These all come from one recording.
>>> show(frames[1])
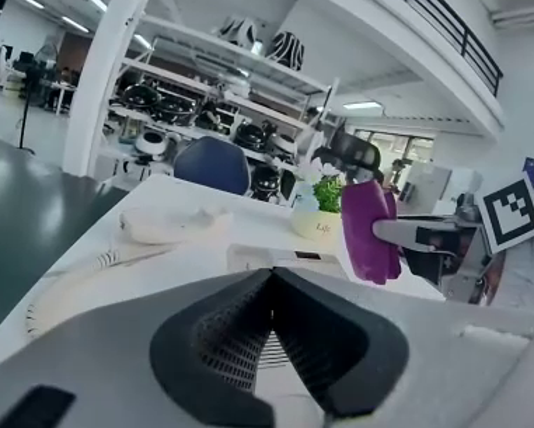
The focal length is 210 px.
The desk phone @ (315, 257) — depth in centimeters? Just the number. 30
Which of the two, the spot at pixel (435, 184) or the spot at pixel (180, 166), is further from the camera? spot at pixel (435, 184)
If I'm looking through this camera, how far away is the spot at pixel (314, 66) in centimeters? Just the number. 313
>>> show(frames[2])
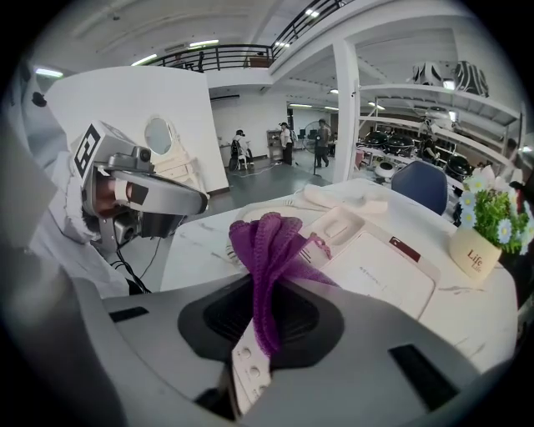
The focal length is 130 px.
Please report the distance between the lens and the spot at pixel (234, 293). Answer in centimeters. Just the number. 7
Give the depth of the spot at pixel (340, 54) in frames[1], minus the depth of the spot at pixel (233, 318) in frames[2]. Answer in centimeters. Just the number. 234
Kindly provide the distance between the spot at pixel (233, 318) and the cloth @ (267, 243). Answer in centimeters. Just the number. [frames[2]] 6
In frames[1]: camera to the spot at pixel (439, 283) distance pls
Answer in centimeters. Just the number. 23
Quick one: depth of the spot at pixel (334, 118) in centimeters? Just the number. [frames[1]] 443
